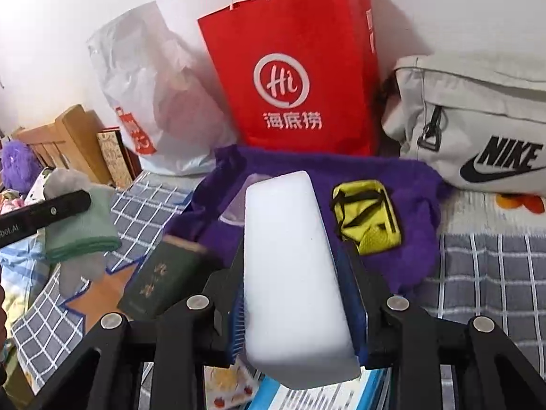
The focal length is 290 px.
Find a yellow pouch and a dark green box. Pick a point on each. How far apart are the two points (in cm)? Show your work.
Yellow pouch: at (365, 216), depth ≈ 35.1 cm
Dark green box: at (165, 277), depth ≈ 28.8 cm
Offset across the image ≈ 24.2 cm
Depth offset = 35.1 - 28.8 = 6.3 cm
Straight-line distance = sqrt(offset across the image^2 + depth offset^2) = sqrt(24.2^2 + 6.3^2) = 25.0 cm
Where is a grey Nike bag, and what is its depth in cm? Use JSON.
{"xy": [500, 122], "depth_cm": 29.4}
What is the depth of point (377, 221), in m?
0.344
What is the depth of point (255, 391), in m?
0.228
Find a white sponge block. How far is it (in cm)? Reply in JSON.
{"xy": [292, 268], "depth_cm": 9.5}
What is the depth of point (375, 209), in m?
0.356
